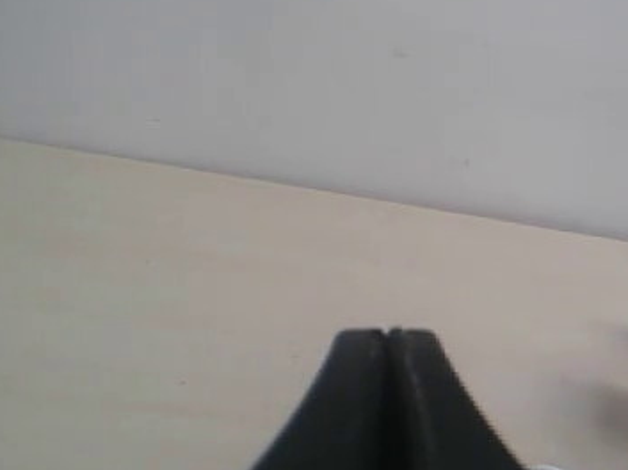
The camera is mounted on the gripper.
The camera is separated from pixel (454, 168) by 72.3cm.
For pixel (450, 121) versus pixel (132, 221), the deeper object is pixel (450, 121).
The photo places pixel (315, 262) at a depth of 60.6cm.
Pixel (474, 317) is at a depth of 58.4cm.
